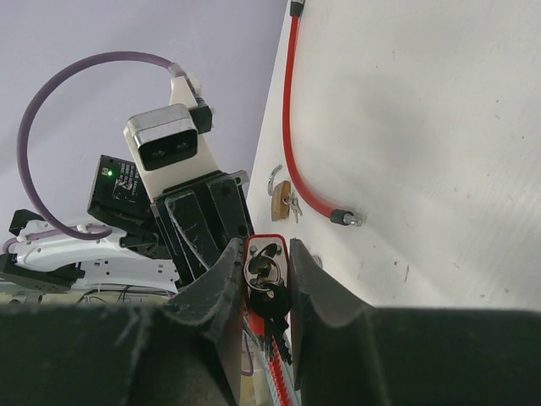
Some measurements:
I'd like the distance from the camera to pixel [346, 205]. [centimetres]
Answer: ~38.6 cm
In this picture, how far from the camera is pixel [488, 92] in centimetres?
Answer: ~22.2 cm
Which is at less depth: pixel [371, 138] or pixel [223, 374]?
Answer: pixel [223, 374]
Is it pixel [126, 203] or pixel [90, 79] that's closer to the camera?
Answer: pixel [126, 203]
What is the distance between the camera and pixel [373, 268] in centimetres?
Answer: ~32.2 cm
How far is pixel [346, 205] to pixel [488, 92] in centimetres?
Answer: ~19.1 cm
